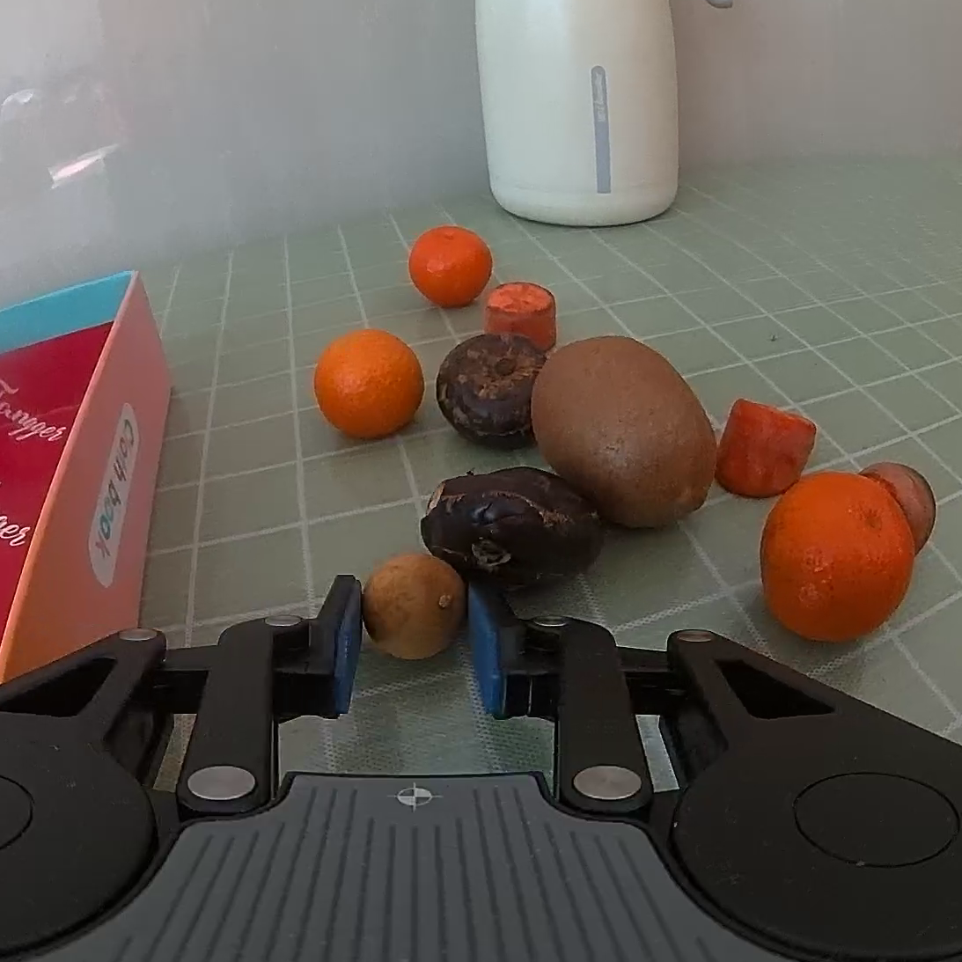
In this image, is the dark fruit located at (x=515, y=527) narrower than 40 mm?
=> yes
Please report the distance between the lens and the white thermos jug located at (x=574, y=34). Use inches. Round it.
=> 13 in
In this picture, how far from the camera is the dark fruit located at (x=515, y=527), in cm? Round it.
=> 15 cm
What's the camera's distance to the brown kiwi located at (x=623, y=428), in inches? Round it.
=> 7 in
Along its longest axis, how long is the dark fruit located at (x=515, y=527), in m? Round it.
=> 0.04 m
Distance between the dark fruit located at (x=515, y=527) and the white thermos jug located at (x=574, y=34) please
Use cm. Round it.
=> 31 cm
